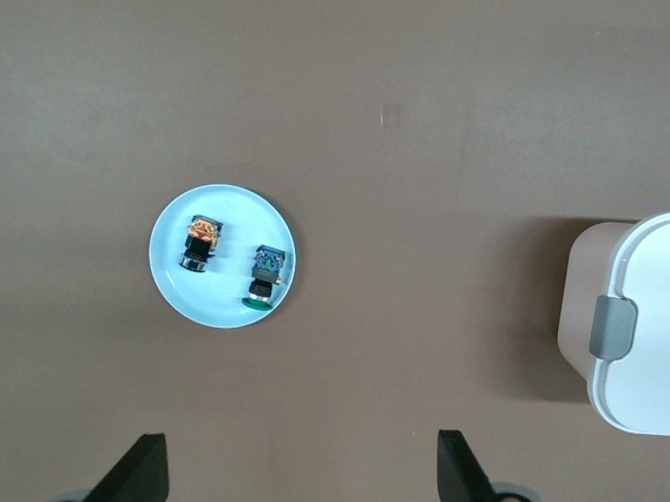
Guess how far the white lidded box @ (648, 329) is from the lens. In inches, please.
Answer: 18.0 inches.
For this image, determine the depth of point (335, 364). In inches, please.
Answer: 24.5 inches.
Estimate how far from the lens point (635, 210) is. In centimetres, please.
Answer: 58.9 centimetres.
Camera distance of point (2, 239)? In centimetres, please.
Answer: 59.4 centimetres.
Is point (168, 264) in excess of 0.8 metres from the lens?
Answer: No.
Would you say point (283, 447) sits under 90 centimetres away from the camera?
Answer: Yes.
